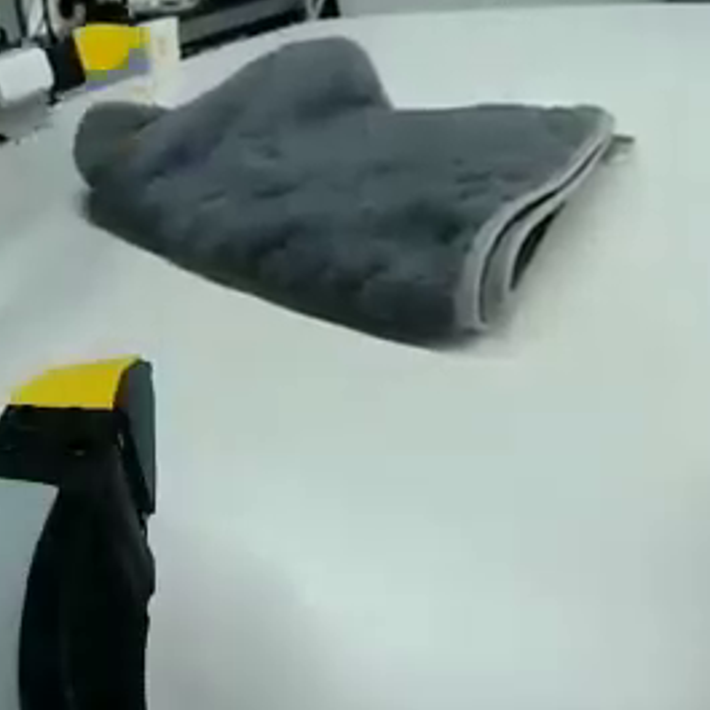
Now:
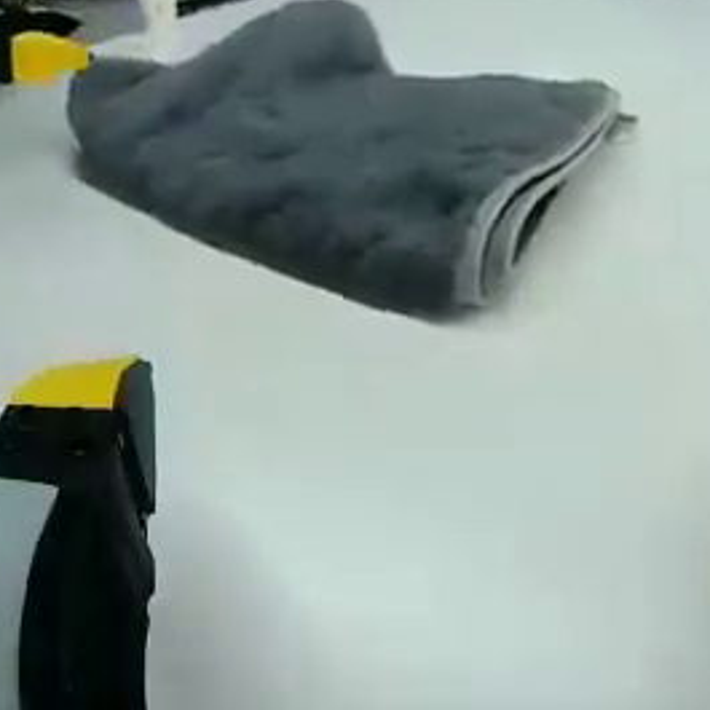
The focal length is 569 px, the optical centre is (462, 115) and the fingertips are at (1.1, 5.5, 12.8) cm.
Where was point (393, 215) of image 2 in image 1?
[391, 246]
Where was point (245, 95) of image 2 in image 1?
[245, 135]
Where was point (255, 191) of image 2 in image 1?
[258, 229]
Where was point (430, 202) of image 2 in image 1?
[428, 232]
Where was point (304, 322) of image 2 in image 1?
[310, 353]
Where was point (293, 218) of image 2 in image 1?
[295, 253]
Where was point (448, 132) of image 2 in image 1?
[446, 162]
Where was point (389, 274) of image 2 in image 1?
[390, 305]
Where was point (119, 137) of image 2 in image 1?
[126, 179]
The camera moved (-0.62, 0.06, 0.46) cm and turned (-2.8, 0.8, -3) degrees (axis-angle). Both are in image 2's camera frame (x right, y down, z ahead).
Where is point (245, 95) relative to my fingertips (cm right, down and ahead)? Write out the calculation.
In image 1: (245, 135)
Lens distortion: small
Without the rotation = (245, 135) rotated by (2.8, -0.8, 3) degrees = (236, 96)
Disparity in x = 236 - 245 = -9 px, too small to triangulate
Estimated depth ≈ 31.2 cm
Right of the camera ≈ -12.5 cm
Down from the camera ≈ -1.2 cm
From the fingertips = (right, down, depth) - fingertips = (-12.5, -1.2, 31.2) - (1.1, 5.5, 12.8) = (-13.6, -6.7, 18.4) cm
Would closing now pinch that exact spot? no
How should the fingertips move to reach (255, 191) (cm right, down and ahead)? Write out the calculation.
In image 1: (258, 229)
Lens distortion: small
Without the rotation = (258, 229) rotated by (2.8, -0.8, 3) degrees = (246, 190)
Disparity in x = 246 - 255 = -9 px, too small to triangulate
Estimated depth ≈ 21.6 cm
Right of the camera ≈ -8.3 cm
Down from the camera ≈ 3.1 cm
From the fingertips = (right, down, depth) - fingertips = (-8.3, 3.1, 21.6) - (1.1, 5.5, 12.8) = (-9.4, -2.4, 8.8) cm
Would closing now pinch that exact spot? no
